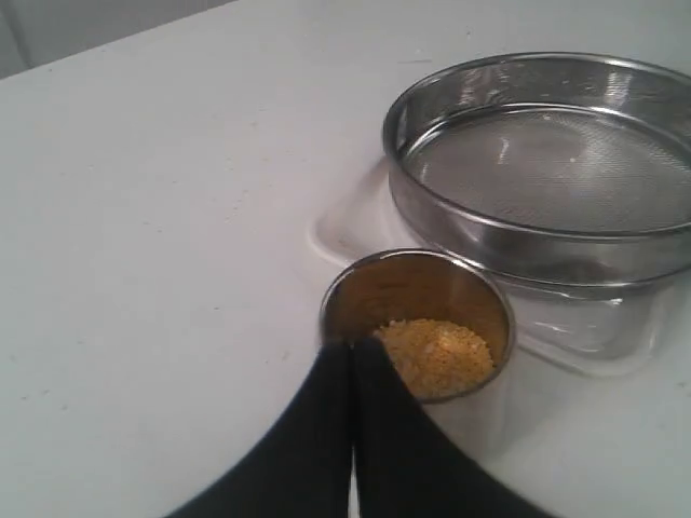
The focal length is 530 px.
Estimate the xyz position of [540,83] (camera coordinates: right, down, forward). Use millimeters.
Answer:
(144, -111, 393)

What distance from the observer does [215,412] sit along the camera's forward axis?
0.818 feet

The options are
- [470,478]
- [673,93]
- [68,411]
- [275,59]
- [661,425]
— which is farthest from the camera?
[275,59]

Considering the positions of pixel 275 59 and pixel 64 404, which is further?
pixel 275 59

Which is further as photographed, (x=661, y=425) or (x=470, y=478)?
(x=661, y=425)

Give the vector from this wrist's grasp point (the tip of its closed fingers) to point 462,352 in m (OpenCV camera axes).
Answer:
(0.045, 0.015, 0.091)

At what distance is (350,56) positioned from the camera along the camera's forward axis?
0.524 m

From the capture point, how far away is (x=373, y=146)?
0.404m

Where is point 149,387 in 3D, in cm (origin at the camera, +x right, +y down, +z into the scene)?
(-9.5, 7.5, 26.2)

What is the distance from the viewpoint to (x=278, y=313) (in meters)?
0.290

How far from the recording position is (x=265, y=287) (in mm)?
305

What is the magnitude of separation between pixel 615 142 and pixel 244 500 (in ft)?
1.235

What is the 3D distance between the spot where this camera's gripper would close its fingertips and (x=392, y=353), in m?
0.104

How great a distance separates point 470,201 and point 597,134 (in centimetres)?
11.5

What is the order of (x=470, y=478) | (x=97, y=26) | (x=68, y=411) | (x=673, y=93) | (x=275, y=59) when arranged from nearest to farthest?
(x=470, y=478), (x=68, y=411), (x=673, y=93), (x=275, y=59), (x=97, y=26)

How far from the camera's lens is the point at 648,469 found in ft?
0.708

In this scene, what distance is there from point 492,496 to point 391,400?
0.090 ft

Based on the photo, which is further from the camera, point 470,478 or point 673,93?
point 673,93

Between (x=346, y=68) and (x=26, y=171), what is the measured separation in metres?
0.283

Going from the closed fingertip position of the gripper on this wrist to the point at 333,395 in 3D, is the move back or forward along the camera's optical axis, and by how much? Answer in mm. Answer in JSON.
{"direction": "back", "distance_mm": 30}

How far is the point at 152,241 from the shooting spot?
0.341m

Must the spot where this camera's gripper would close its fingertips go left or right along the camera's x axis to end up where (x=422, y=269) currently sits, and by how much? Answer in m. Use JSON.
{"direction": "right", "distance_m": 0.030}

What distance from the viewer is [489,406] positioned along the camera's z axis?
0.583ft

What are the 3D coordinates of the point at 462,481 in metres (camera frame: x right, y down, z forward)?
(0.015, 0.030, 0.066)

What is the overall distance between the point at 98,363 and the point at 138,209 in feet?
0.405

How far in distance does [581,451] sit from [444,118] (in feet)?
0.802

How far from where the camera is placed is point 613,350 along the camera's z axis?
258 mm
